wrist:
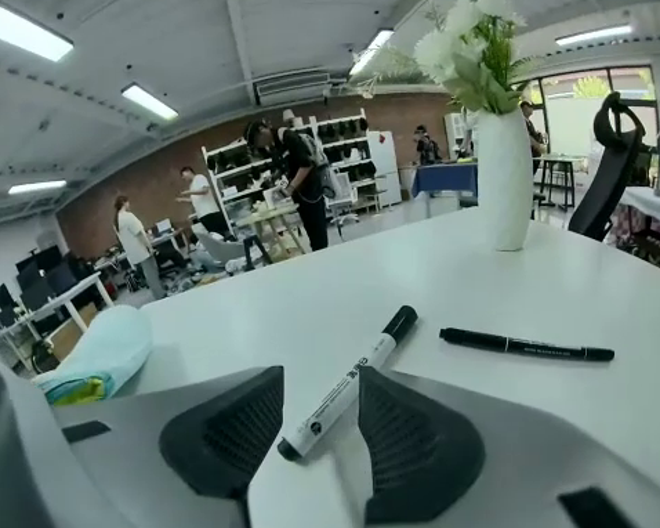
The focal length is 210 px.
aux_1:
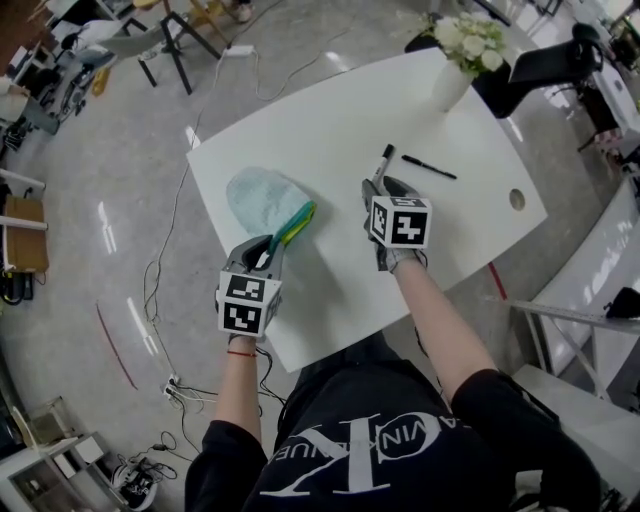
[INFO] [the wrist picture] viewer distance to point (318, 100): 356 cm.
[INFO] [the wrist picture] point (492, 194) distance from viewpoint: 23 cm.
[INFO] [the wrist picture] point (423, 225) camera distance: 40 cm.
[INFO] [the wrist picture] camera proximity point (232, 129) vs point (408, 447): Point (408, 447).
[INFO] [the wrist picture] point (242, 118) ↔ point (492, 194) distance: 463 cm.
